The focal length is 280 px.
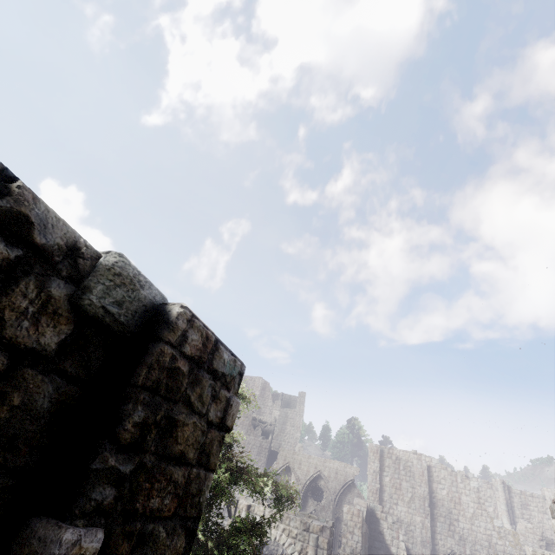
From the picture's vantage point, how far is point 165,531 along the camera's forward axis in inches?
77.7

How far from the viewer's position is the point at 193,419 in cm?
228

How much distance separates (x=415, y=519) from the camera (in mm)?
29391

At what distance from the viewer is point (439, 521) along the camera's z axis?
28.7 m

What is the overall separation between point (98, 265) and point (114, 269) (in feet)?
0.30

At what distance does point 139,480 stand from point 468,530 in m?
40.5

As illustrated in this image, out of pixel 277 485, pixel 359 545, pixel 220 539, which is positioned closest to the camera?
pixel 220 539

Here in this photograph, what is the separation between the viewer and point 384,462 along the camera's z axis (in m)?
33.2

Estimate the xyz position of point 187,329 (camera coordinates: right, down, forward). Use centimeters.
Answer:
(-72, 41, 223)

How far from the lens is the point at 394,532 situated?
22.4 metres

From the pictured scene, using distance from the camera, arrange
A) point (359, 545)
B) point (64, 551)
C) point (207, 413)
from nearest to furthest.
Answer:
point (64, 551), point (207, 413), point (359, 545)

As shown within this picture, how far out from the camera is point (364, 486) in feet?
150

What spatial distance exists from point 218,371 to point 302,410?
6104cm

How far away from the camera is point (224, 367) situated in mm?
2707

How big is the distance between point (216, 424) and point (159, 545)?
85cm

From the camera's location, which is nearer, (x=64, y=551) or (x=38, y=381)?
(x=64, y=551)

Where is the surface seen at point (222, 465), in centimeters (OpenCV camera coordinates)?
(-148, 505, 747)

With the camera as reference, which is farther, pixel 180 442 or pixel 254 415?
pixel 254 415

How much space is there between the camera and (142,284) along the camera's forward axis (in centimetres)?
213

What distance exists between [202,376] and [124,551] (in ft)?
3.63

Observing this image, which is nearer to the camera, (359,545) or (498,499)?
(359,545)

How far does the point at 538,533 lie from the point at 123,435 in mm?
41781

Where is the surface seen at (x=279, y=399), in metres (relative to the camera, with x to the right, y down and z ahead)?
(0.53, 29.55, 67.31)
